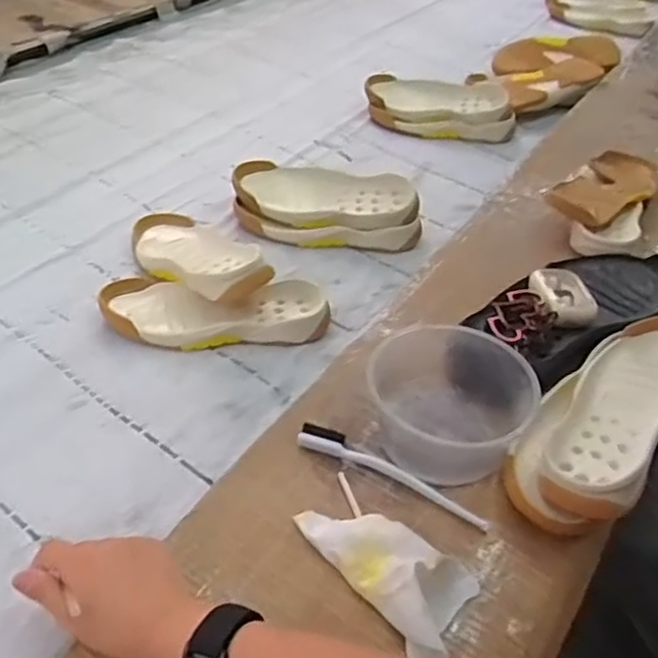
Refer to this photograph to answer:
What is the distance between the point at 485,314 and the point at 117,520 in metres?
0.377

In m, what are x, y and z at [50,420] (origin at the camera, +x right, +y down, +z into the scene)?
(-0.256, 0.084, 0.640)

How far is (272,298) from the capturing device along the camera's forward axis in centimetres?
77.3

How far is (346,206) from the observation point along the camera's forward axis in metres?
0.901

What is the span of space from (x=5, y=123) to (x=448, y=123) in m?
0.685

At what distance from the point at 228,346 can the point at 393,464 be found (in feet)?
0.778

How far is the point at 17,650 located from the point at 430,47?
130.2 cm

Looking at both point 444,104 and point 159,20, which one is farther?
point 159,20

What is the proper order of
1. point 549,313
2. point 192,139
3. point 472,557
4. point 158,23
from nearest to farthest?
point 472,557 → point 549,313 → point 192,139 → point 158,23

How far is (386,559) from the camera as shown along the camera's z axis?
497 mm

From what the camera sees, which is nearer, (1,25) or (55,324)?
(55,324)

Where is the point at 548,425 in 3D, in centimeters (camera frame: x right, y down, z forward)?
(19.1, 8.4, 60.6)

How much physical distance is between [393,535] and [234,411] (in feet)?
0.712

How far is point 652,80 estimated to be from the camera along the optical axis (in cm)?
125.6

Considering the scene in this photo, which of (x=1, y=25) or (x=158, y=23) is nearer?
(x=1, y=25)

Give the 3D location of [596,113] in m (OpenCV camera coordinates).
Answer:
(0.432, -0.348, 1.127)

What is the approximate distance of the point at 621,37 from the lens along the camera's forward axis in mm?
1556

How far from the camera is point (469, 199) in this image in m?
1.018

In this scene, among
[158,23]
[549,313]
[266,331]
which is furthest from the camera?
[158,23]

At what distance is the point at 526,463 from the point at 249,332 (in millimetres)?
309

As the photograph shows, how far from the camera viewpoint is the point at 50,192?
93.3 cm

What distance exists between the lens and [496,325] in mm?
649

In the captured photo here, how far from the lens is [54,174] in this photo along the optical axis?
962mm
